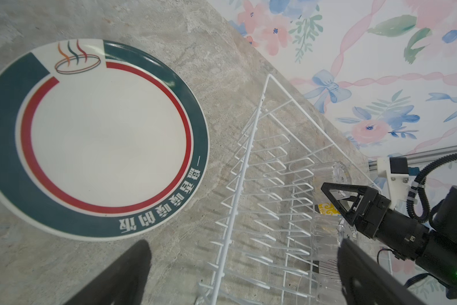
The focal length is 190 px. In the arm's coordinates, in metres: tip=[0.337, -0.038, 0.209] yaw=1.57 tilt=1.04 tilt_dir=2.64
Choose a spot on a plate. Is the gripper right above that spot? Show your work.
Plate: pixel (92, 135)
Where the gripper would land: (137, 236)
Gap right in the picture ≈ -0.070 m
Gap up in the picture ≈ 0.097 m
Picture right, in the arm's axes = (cos(yaw), sin(yaw)) = (cos(1.57), sin(1.57)) = (0.001, 1.000)
Picture up, in the arm's axes = (-sin(yaw), cos(yaw)) = (-1.000, 0.001)
Move = gap right * picture right + gap up * picture up = -0.070 * (0.001, 1.000) + 0.097 * (-1.000, 0.001) = (-0.097, -0.070) m
Goal = tip + move = (0.337, -0.038) + (-0.097, -0.070) = (0.240, -0.108) m
Distance to move = sqrt((-0.097)^2 + (-0.070)^2) = 0.120 m
Lined up (within 0.02 m)? 0.120 >= 0.02, so no
